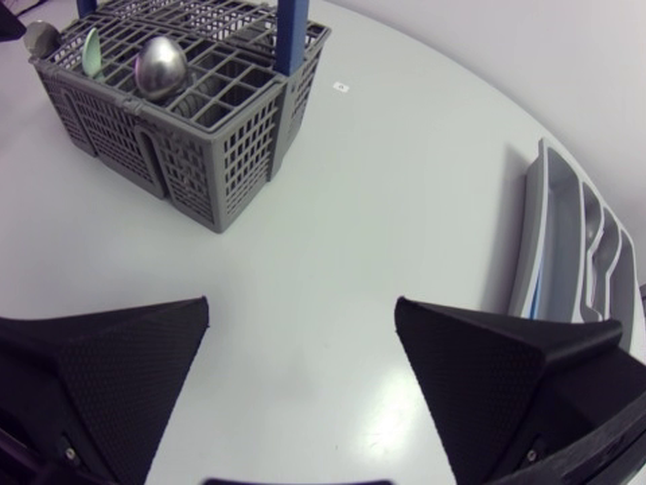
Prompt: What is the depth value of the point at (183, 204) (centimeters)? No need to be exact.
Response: 22 cm

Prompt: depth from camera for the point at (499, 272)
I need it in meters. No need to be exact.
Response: 0.29 m

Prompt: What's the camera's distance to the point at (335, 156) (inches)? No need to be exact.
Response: 12 in

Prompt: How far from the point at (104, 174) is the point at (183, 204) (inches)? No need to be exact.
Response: 4 in

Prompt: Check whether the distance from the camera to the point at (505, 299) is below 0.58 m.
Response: yes

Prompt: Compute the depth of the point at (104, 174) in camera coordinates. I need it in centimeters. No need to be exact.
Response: 23 cm

